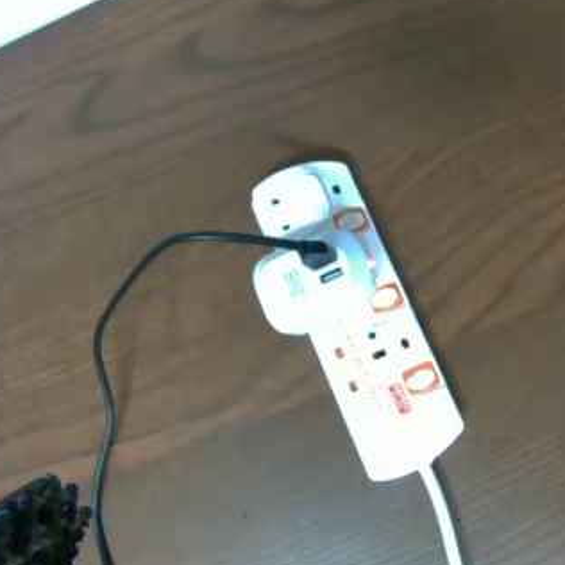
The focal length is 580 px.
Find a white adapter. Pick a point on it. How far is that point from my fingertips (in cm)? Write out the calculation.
Where the fingertips would meet: at (340, 507), depth: about 9.5 cm
White adapter: at (333, 297), depth: about 33.4 cm
Ahead = object depth - fingertip depth = 33.4 - 9.5 = 23.9 cm
Right of the fingertips: about -0.4 cm
Down from the fingertips: about -3.3 cm
Straight-line distance = sqrt(ahead^2 + right^2 + down^2) = sqrt(23.9^2 + (-0.4)^2 + (-3.3)^2) = 24.1 cm
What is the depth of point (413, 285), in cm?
38.8
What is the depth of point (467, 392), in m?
0.372
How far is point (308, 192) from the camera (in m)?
0.372
